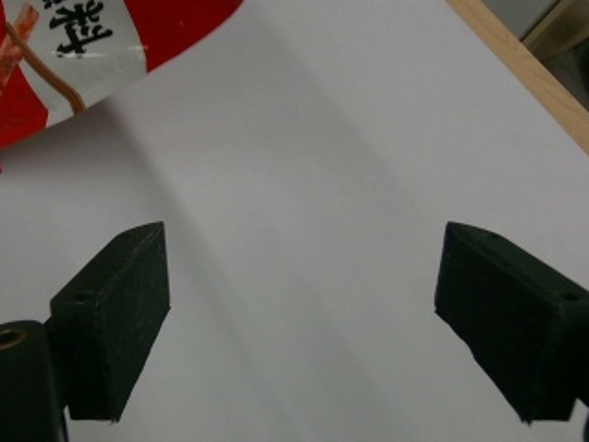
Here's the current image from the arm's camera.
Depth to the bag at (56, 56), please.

174 mm

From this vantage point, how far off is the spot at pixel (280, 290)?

217 mm

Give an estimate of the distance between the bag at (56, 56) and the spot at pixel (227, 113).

108 mm

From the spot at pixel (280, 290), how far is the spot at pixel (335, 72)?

180 mm

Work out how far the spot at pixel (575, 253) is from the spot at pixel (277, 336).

229 mm

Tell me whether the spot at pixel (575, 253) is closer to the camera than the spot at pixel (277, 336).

nope

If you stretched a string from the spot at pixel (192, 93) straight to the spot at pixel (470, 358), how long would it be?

235 mm

